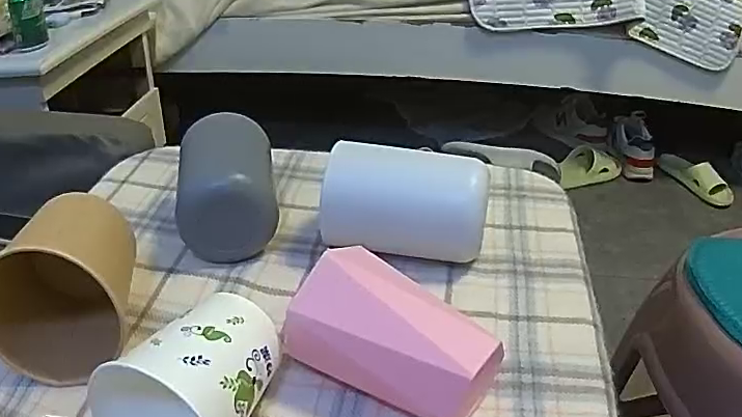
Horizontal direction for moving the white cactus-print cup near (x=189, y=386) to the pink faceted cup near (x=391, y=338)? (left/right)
right

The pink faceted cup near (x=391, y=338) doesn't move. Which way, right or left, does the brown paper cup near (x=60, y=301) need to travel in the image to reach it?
right

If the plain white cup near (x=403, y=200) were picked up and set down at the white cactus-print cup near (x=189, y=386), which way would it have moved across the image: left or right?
left

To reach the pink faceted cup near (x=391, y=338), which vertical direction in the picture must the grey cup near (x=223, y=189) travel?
down

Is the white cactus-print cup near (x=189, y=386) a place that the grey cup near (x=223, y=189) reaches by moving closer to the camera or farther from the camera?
closer

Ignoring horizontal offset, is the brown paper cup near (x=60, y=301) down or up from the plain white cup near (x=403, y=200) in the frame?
down

